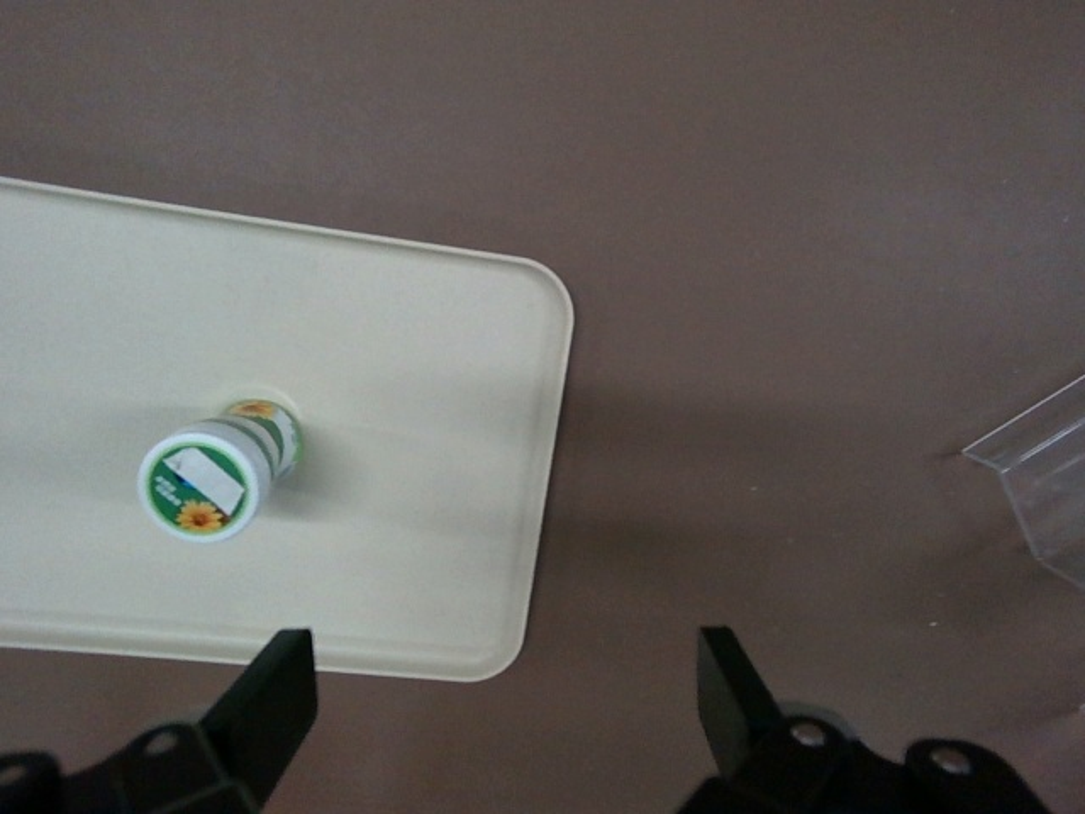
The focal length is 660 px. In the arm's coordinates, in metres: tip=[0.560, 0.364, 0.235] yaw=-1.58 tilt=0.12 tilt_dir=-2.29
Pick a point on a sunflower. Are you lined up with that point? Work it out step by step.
Sunflower: pixel (197, 516)
Going straight down, the gripper lands at: (499, 415)
Gap right in the picture: about -0.141 m
Gap up in the picture: about -0.023 m
Picture right, in the arm's axes = (cos(yaw), sin(yaw)) = (cos(-1.58), sin(-1.58)) = (-0.009, -1.000)
Picture up, in the arm's axes = (-sin(yaw), cos(yaw)) = (1.000, -0.009)
Move = gap right * picture right + gap up * picture up = -0.141 * (-0.009, -1.000) + (-0.023) * (1.000, -0.009) = (-0.022, 0.141) m
Target = tip + move = (0.560, 0.364) + (-0.022, 0.141) = (0.538, 0.505) m
Length of the move = sqrt((-0.022)^2 + 0.141^2) = 0.143 m
Lined up (within 0.02 m)? 0.143 >= 0.02, so no
